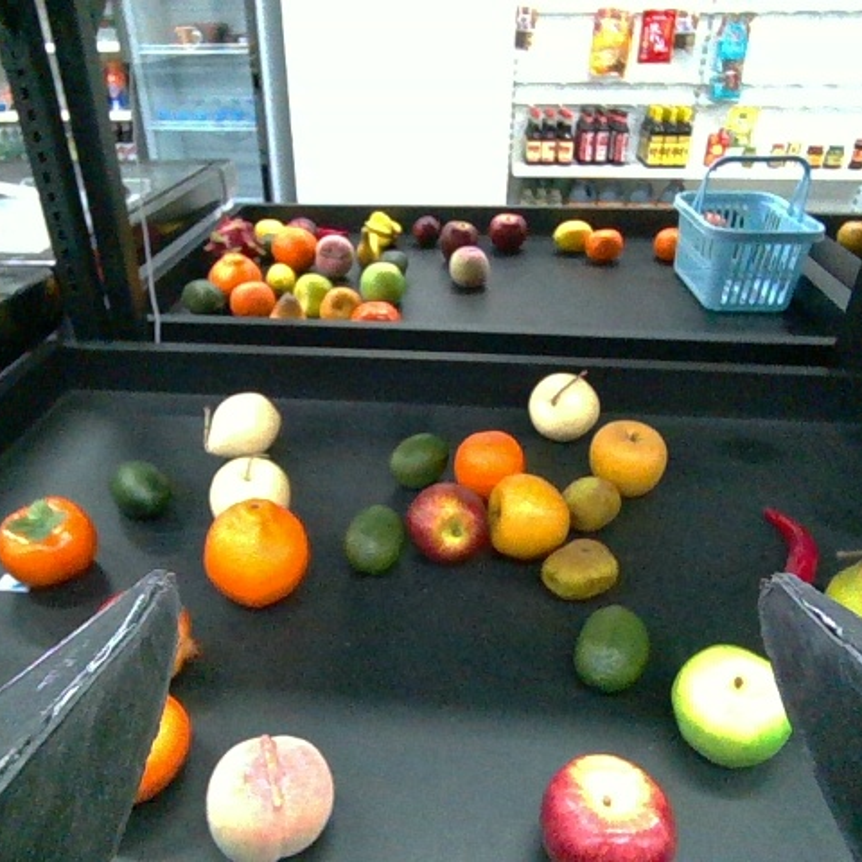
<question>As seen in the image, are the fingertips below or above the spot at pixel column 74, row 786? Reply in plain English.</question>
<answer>The fingertips appear above the spot at pixel column 74, row 786 in the image.</answer>
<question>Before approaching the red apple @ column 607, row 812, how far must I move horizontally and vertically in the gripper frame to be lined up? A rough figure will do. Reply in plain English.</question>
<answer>Go 114 millimetres to the right and 340 millimetres down.</answer>
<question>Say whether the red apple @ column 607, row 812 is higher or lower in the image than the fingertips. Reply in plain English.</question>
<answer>In the image, the red apple @ column 607, row 812 appears lower than the fingertips.</answer>
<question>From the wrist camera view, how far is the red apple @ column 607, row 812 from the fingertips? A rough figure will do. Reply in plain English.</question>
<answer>It measures 402 millimetres.</answer>
